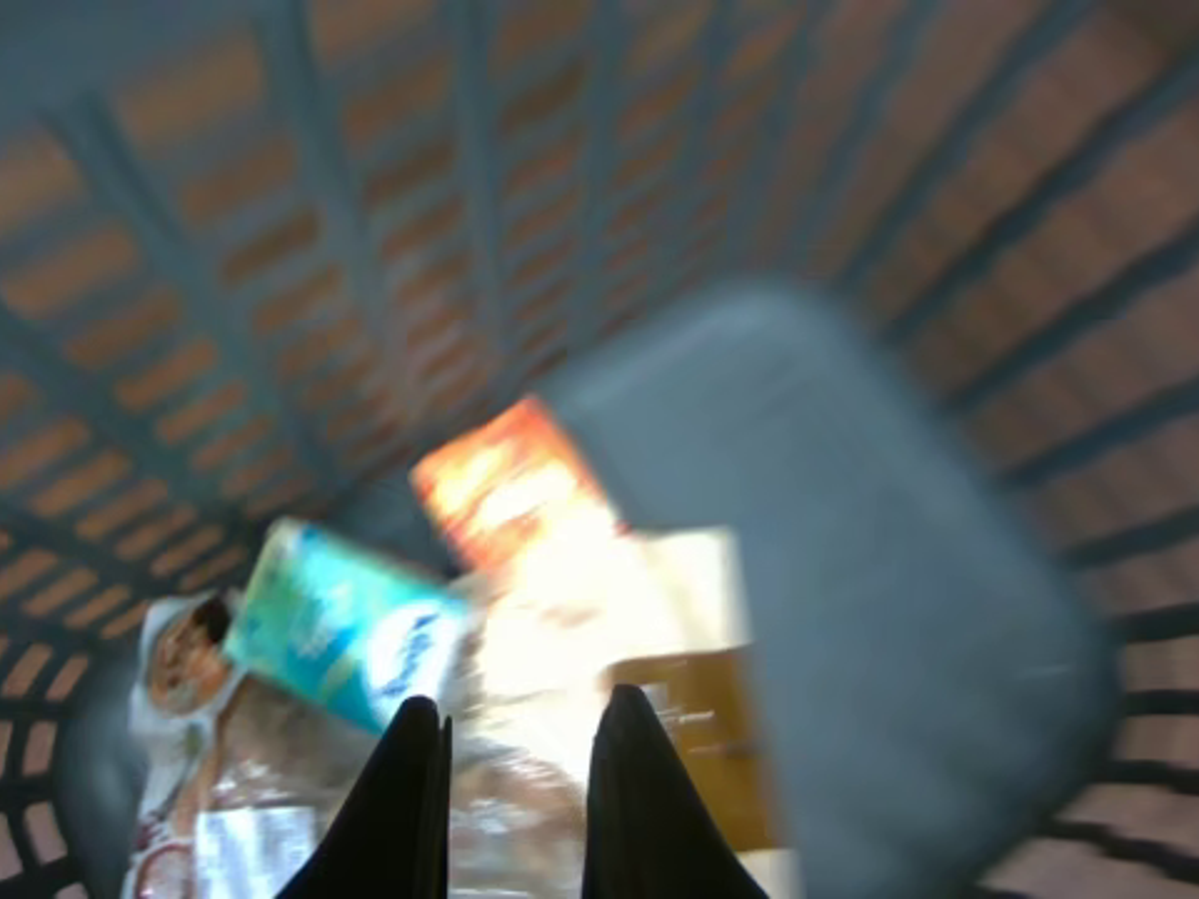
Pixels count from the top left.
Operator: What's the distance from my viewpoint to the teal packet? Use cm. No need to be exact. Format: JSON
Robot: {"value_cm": 27}
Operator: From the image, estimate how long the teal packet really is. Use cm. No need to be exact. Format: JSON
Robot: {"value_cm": 7}
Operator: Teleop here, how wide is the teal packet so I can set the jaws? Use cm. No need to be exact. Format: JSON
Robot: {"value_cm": 5}
